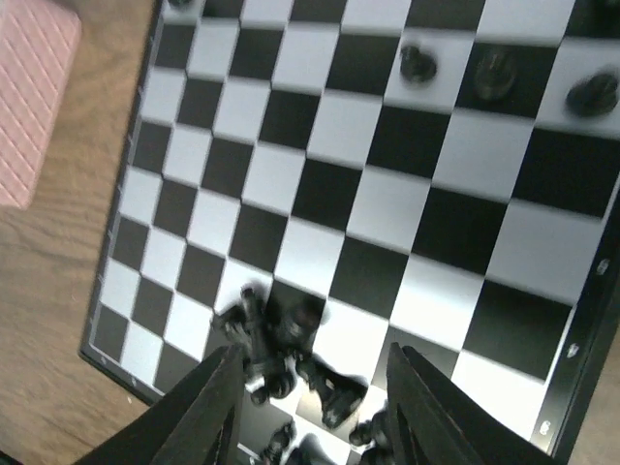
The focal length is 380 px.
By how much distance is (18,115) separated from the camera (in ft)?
0.952

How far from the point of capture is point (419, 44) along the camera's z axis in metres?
0.167

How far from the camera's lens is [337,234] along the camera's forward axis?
18.2cm

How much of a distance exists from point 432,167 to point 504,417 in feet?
0.349

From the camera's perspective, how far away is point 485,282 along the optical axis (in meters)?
0.154

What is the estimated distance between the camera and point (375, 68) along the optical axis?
0.576 feet

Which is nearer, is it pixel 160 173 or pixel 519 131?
pixel 519 131

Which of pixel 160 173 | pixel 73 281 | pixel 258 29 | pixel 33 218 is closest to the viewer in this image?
pixel 258 29

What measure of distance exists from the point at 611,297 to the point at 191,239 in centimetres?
20.0

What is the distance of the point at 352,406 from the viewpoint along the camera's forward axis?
16.7cm

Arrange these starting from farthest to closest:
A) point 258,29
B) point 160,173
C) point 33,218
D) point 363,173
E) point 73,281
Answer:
1. point 33,218
2. point 73,281
3. point 160,173
4. point 258,29
5. point 363,173

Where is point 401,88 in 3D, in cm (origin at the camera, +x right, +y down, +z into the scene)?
(4.2, -6.5, 17.0)

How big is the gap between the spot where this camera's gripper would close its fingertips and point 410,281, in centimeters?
8.5

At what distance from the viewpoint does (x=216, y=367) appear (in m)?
0.079

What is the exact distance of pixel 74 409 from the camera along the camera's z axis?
11.57 inches

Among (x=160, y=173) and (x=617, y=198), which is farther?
(x=160, y=173)

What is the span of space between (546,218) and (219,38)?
193 mm

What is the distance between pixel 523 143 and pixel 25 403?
41.4cm

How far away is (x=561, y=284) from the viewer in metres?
0.142

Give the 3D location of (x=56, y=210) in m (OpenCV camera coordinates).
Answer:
(-0.208, -0.018, 0.309)

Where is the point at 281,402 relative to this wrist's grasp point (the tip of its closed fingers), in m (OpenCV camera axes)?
(-0.015, 0.053, 0.099)

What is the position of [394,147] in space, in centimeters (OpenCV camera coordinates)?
(3.9, -3.8, 17.1)

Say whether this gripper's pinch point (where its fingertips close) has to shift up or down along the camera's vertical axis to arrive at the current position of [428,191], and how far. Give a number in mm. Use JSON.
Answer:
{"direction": "up", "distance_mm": 52}

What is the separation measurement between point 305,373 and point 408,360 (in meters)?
0.107

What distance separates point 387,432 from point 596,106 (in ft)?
0.495

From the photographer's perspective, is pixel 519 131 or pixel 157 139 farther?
pixel 157 139

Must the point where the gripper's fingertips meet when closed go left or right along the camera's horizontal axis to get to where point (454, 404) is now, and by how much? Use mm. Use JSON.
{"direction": "right", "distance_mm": 23}
